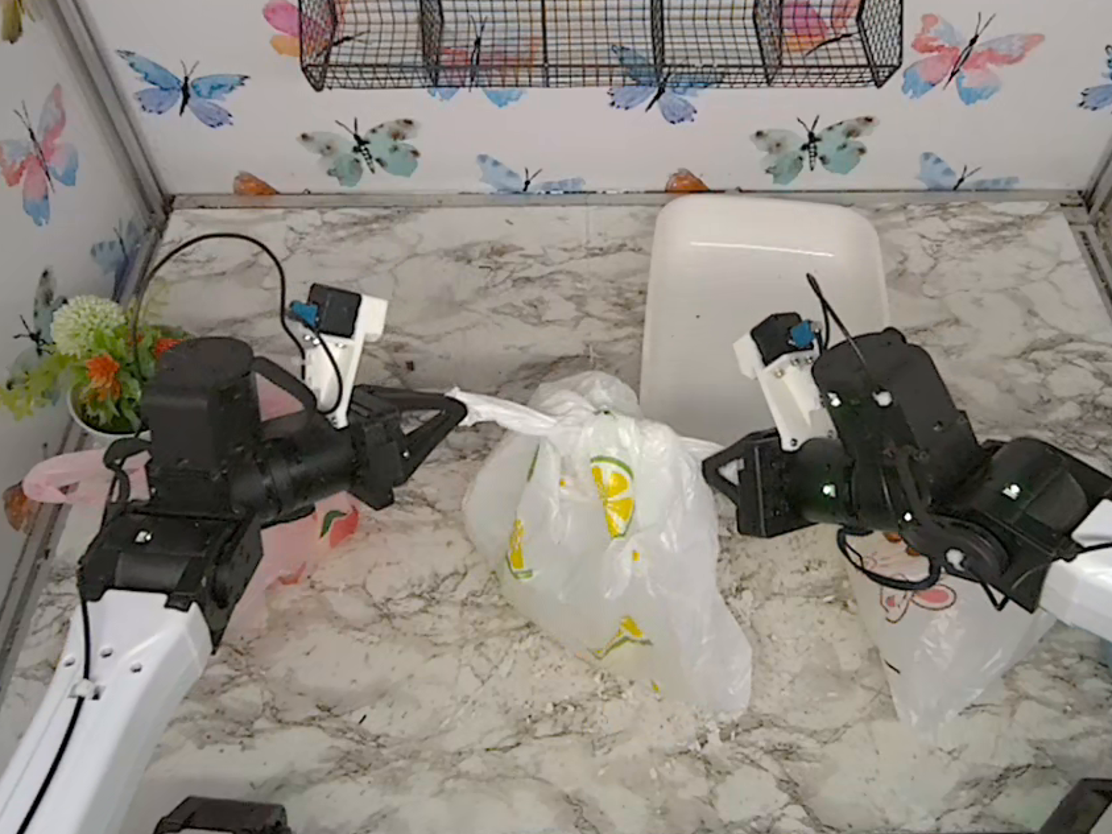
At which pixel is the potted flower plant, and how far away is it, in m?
(99, 367), 0.838 m
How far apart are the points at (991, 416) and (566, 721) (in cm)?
53.6
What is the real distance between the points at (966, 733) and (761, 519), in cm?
35.1
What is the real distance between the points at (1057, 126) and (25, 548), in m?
1.235
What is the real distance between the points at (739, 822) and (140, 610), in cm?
51.8
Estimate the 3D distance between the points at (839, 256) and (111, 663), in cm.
86.4
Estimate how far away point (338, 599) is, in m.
0.916
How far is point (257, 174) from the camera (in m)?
1.251
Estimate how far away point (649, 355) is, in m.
0.999
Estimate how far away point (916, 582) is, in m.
0.613
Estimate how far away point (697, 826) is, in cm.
79.5
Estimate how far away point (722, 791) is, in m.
0.814
